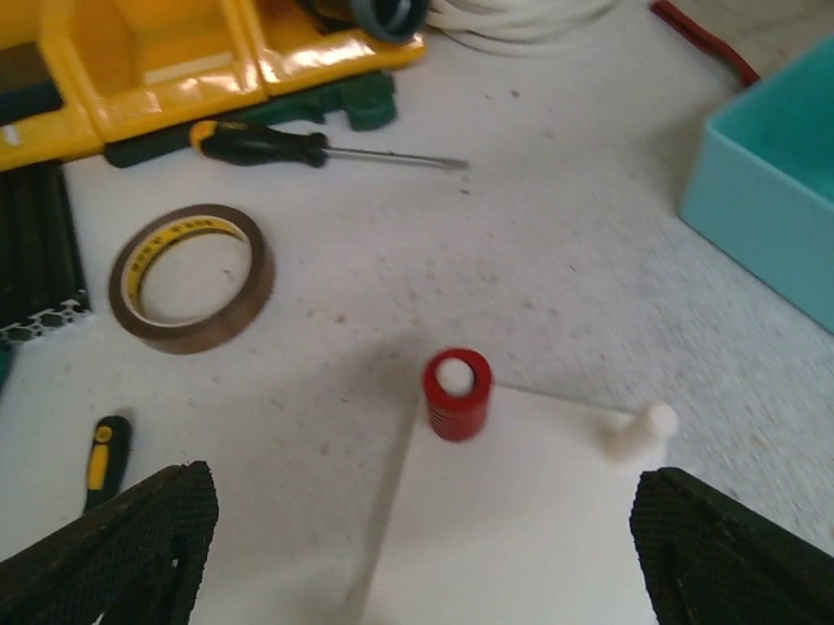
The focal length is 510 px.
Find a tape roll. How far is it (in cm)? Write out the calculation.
Location: (189, 337)
Opposite edges: (116, 318), (266, 242)
Size in the image = √((266 - 116)² + (318 - 242)²) = 168 px
True size ≈ 9.8 cm
Distance = focal length · true size / size in the image = 510 · 9.8 / 168 = 29.8 cm
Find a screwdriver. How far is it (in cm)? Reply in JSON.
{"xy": [230, 142], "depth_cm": 35.1}
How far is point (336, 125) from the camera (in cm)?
38.5
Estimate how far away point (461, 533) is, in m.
0.24
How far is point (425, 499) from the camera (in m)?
0.25
